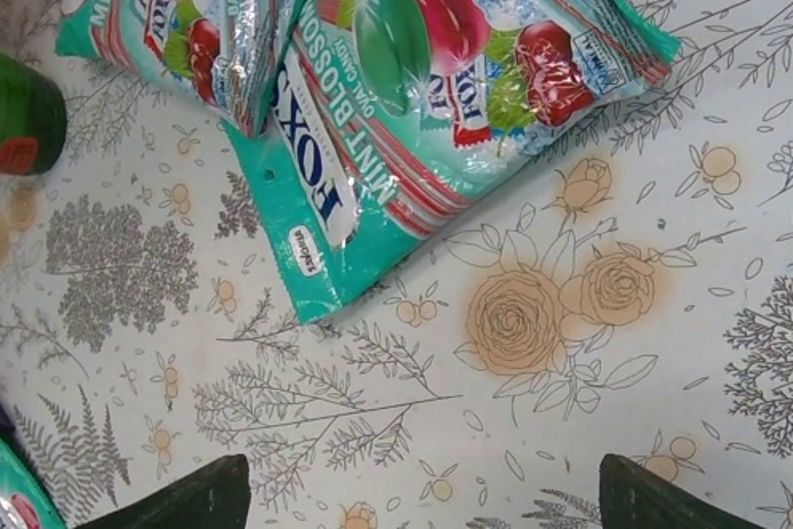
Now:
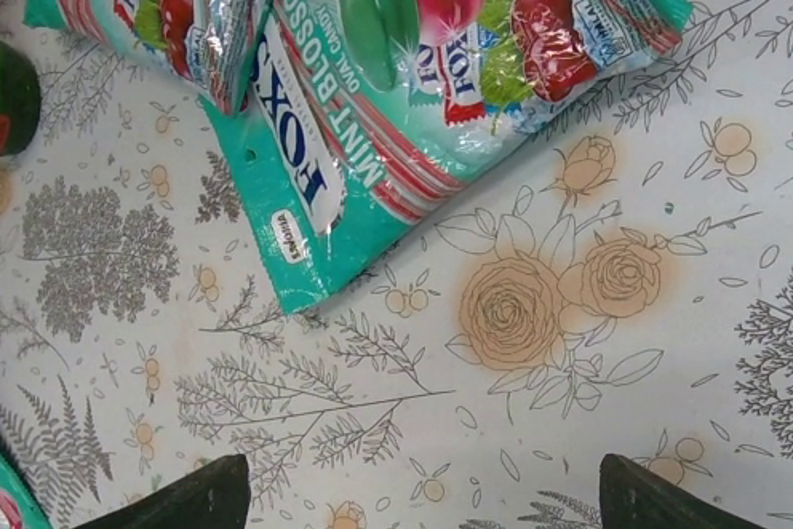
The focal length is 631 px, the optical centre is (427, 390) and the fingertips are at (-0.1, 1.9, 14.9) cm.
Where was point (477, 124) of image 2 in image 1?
[483, 147]
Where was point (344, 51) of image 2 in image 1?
[360, 80]
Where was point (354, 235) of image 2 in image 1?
[367, 249]
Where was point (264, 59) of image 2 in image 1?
[284, 86]
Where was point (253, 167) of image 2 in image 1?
[272, 185]
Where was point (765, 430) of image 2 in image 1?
[752, 429]
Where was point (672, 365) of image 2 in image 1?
[666, 369]
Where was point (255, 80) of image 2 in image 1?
[274, 105]
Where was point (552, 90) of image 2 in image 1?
[553, 116]
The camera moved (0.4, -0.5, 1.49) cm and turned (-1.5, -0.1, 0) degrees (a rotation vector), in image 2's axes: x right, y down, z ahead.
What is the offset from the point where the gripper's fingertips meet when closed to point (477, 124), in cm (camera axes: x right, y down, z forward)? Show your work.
Match in image 1: (483, 147)
Lens distortion: small
Without the rotation = (483, 147) rotated by (1.5, 0.1, 0) degrees = (485, 128)
Parallax in x = 485 - 477 = 8 px, too small to triangulate
Estimated depth: about 20.3 cm
Right of the camera = (x - centre x) * depth / focal length = (477 - 427) * 20.3 / 631 = 1.6 cm
Down from the camera = (y - centre y) * depth / focal length = (124 - 390) * 20.3 / 631 = -8.6 cm
Offset = (right, down, depth) - fingertips = (1.6, -8.6, 20.3) - (-0.1, 1.9, 14.9) = (1.7, -10.5, 5.4) cm
Between the fingers? no
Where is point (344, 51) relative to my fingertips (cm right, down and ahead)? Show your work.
Match in image 1: (360, 80)
Lens distortion: small
Without the rotation = (360, 80) rotated by (1.5, 0.1, 0) degrees = (360, 59)
Parallax in x = 360 - 344 = 16 px
Pixels from centre = 360 - 427 = -67 px
Depth = (focal length * move right - pixels from centre * move ahead) / parallax = (631 * 0.4 - (-67) * 1.49) / 16 = (252.4 - (-99.83)) / 16 = 352.23 / 16 = 22.0 cm
Right of the camera: about -2.9 cm
Down from the camera: about -12.0 cm
Offset = (right, down, depth) - fingertips = (-2.9, -12.0, 22.0) - (-0.1, 1.9, 14.9) = (-2.8, -13.9, 7.1) cm
Between the fingers? no
